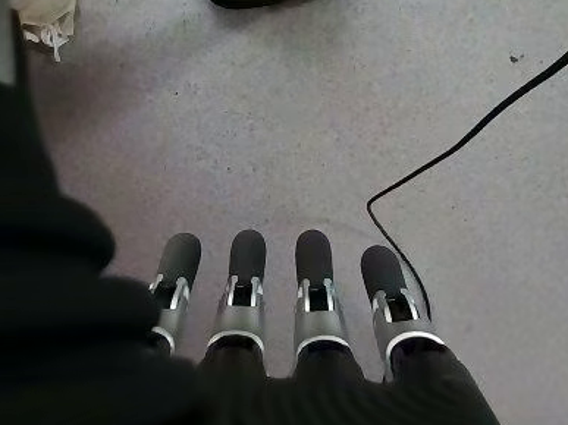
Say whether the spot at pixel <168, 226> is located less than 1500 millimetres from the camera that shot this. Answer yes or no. Yes.
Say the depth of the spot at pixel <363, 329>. 769 millimetres.
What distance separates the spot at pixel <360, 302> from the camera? 751 millimetres.
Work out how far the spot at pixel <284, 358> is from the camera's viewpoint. 779 millimetres.
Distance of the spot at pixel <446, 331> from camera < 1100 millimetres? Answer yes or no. Yes.
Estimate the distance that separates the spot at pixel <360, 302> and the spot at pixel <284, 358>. 153 millimetres.
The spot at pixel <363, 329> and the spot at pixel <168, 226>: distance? 347 millimetres.
